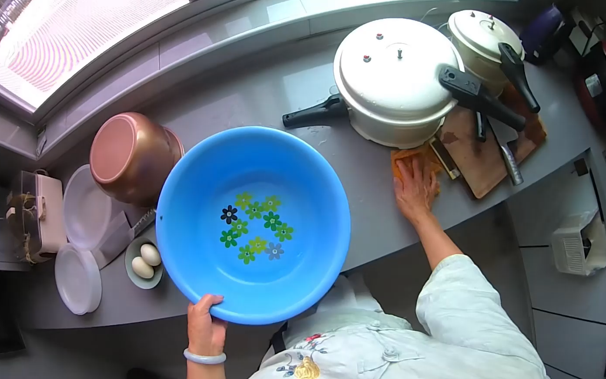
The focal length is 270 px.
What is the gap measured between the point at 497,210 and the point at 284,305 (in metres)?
1.234

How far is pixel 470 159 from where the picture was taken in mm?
555

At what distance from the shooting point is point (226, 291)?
45.0 centimetres

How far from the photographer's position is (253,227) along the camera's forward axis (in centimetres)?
53.8

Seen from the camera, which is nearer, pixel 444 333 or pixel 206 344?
pixel 444 333

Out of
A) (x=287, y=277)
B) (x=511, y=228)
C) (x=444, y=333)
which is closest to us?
(x=444, y=333)

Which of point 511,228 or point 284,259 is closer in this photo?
point 284,259

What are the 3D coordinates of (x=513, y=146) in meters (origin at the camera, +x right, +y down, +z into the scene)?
(0.564, -0.114, 0.558)

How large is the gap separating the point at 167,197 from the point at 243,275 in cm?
20.9

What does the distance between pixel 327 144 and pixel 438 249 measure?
1.144 feet

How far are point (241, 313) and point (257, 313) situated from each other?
28 millimetres

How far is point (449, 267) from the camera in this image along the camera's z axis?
0.403m

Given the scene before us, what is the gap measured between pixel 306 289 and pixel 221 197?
25.3 cm

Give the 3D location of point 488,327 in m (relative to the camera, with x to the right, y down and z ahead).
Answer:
(0.195, 0.151, 0.211)

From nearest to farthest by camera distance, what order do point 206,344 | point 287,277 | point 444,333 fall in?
point 444,333 → point 206,344 → point 287,277

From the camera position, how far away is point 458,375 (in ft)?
0.552

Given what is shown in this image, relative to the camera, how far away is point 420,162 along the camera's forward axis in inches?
22.63

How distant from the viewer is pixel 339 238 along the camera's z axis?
1.452 ft

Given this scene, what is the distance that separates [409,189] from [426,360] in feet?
1.298

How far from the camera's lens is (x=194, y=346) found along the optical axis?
0.345 meters

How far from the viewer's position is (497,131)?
0.551 meters

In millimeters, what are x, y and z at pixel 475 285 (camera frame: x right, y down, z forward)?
(272, 157, 347)
